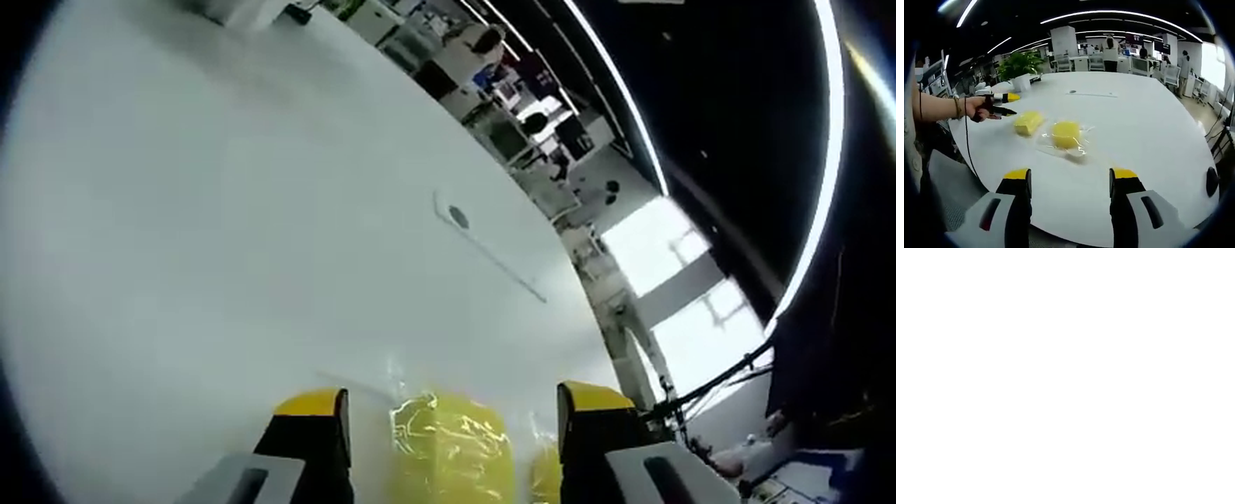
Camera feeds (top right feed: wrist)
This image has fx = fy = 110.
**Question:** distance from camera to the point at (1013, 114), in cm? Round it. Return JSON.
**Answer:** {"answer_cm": 39}

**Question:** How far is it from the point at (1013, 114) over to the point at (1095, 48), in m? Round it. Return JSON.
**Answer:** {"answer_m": 6.60}

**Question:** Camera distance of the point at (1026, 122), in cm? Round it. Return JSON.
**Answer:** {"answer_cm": 34}

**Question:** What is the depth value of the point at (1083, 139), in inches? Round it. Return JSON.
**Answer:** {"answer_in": 12}

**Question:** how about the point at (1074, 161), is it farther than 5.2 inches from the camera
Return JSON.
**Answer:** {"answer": true}

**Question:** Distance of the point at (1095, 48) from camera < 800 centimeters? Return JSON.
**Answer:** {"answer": true}

